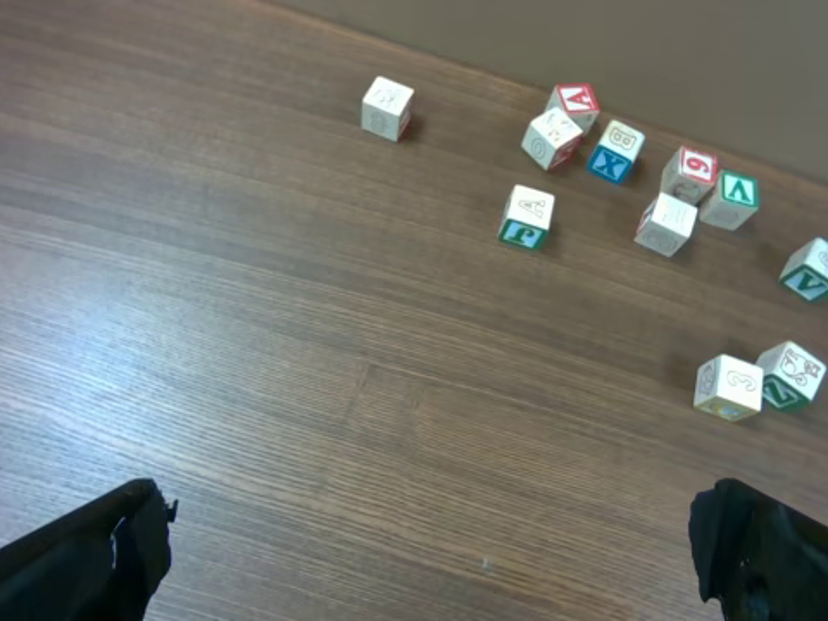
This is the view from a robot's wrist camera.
Question: Suppose the picture is spun 180°: on which side of the pale cube near (666, 225) does the cat cube near (387, 102) land, left or right?
Answer: Right

Question: Wiping the photo from its left edge toward its right edge, which gets reached sooner, the pale cube near (666, 225) or the cat cube near (387, 102)?
Answer: The cat cube

